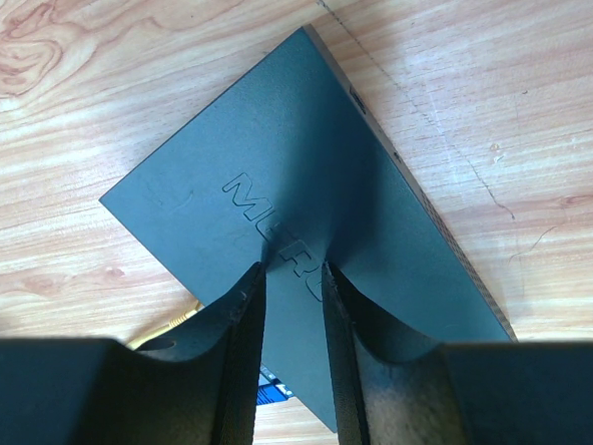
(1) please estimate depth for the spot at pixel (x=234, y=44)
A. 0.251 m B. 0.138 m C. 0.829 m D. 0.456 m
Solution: B
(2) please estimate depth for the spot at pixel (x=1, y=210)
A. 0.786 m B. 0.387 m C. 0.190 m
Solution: C
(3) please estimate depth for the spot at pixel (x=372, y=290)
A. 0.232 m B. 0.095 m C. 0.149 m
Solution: C
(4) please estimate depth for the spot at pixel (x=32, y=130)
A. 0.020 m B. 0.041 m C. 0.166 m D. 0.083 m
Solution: C
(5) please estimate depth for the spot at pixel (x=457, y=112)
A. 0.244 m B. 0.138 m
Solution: B
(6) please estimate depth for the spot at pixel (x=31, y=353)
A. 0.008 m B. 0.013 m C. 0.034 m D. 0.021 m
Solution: C
